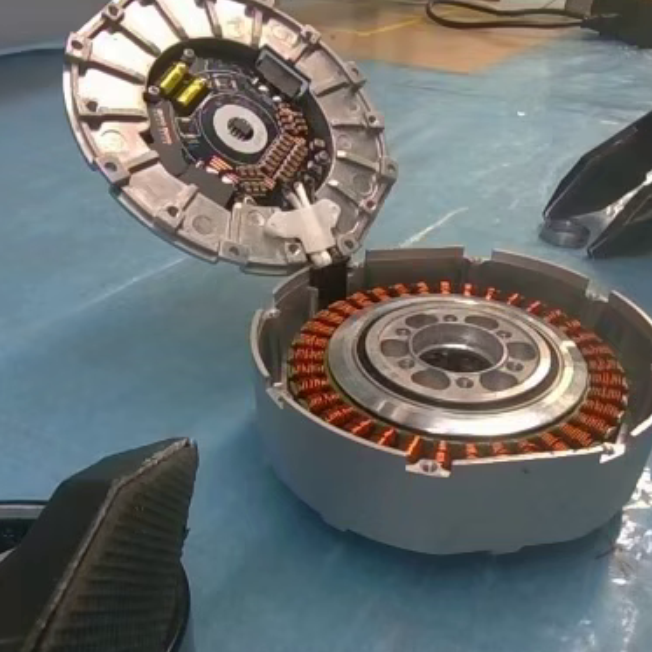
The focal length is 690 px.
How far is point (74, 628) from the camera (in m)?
0.064
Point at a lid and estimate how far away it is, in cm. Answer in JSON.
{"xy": [226, 124], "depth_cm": 18.8}
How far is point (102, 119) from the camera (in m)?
0.165
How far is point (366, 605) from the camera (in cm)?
14.5
